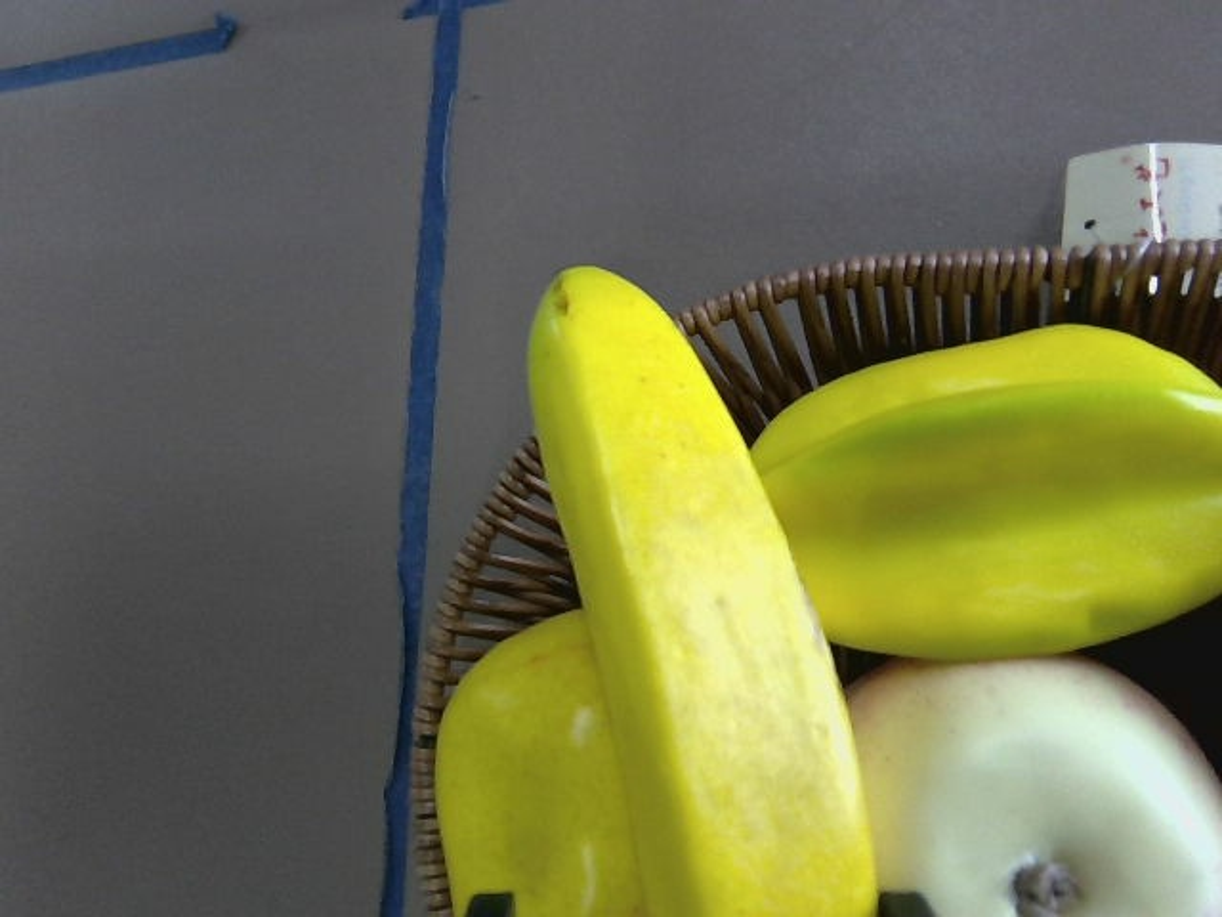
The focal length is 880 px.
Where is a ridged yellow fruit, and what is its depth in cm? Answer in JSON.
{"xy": [722, 696], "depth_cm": 14.3}
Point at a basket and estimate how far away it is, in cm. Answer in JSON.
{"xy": [778, 335], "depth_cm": 21.0}
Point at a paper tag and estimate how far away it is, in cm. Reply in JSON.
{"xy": [1142, 191], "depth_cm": 21.8}
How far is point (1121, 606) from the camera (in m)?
0.154
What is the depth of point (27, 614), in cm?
31.6
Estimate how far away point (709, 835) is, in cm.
13.8
